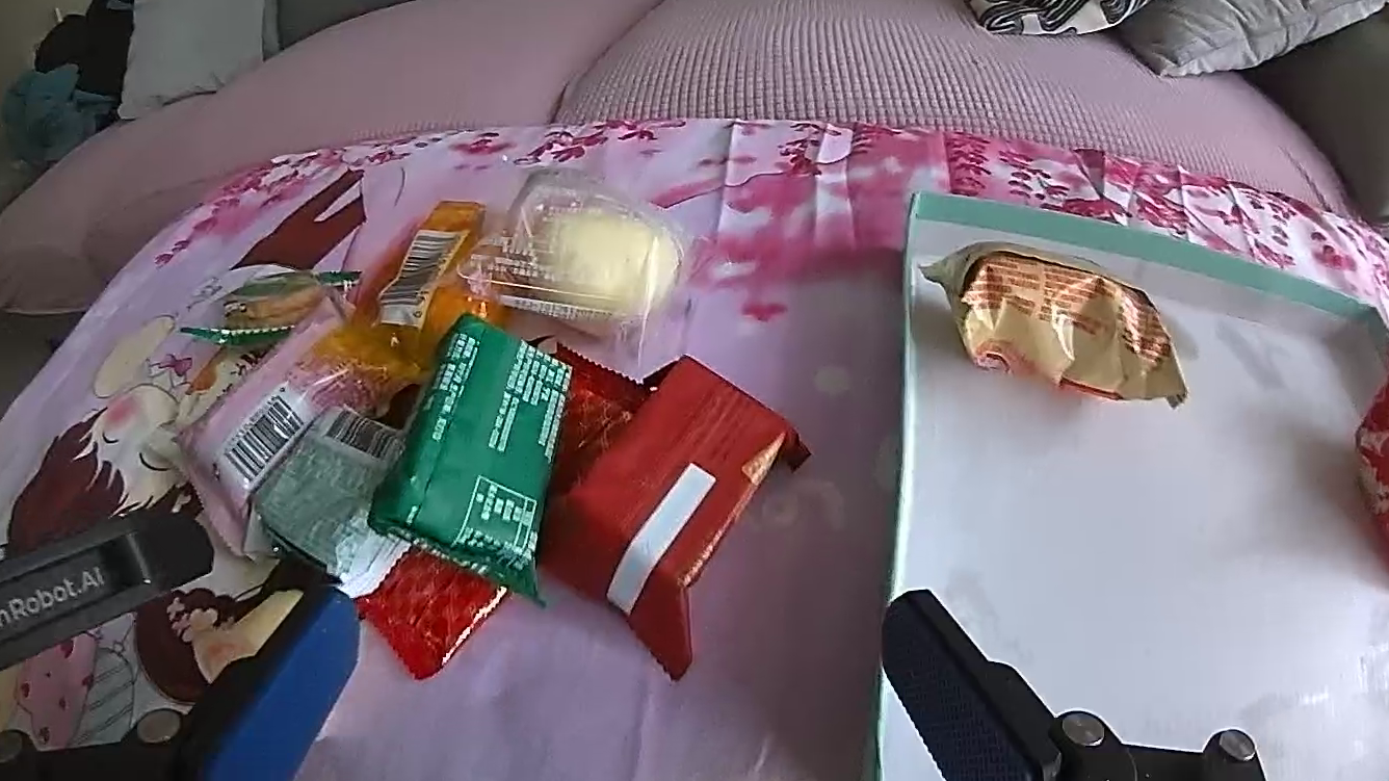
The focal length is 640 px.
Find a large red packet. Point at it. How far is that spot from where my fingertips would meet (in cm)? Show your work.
Where the fingertips would meet: at (620, 582), depth: about 12.9 cm
Large red packet: at (664, 492), depth: about 17.2 cm
Ahead = object depth - fingertip depth = 17.2 - 12.9 = 4.3 cm
Right of the fingertips: about 1.2 cm
Down from the fingertips: about -1.3 cm
Straight-line distance = sqrt(ahead^2 + right^2 + down^2) = sqrt(4.3^2 + 1.2^2 + (-1.3)^2) = 4.6 cm
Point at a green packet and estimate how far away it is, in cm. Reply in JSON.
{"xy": [478, 441], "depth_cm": 17.7}
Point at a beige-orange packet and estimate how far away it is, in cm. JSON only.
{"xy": [1067, 332], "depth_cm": 17.4}
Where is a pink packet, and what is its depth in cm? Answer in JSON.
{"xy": [259, 421], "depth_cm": 21.5}
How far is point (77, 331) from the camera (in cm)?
35.1
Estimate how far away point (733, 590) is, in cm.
17.7
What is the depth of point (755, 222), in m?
0.288
